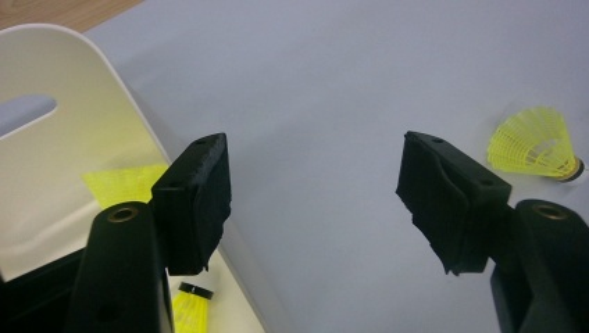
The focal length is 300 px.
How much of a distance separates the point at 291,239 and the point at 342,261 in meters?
0.05

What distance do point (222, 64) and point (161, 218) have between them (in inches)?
9.94

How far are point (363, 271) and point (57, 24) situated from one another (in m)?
0.39

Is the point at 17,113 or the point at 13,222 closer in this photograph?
the point at 13,222

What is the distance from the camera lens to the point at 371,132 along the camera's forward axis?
0.955 feet

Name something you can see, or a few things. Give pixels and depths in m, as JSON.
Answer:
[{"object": "bin wall", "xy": [61, 104], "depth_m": 0.183}]

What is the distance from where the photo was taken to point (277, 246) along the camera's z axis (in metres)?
0.26

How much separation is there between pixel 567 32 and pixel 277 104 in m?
0.34

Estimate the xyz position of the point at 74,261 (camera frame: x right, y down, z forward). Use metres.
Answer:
(-0.048, 0.021, 0.065)

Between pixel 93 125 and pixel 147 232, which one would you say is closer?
pixel 147 232

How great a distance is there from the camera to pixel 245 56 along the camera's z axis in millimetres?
300

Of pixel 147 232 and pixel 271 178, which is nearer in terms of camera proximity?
pixel 147 232

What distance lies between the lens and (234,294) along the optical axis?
250mm

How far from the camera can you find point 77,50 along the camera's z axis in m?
0.15

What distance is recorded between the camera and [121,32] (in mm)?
297

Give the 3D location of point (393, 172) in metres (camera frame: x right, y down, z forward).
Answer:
(0.094, 0.006, 0.284)

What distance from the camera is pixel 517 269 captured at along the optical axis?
6.6 cm

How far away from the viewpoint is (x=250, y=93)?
0.29m
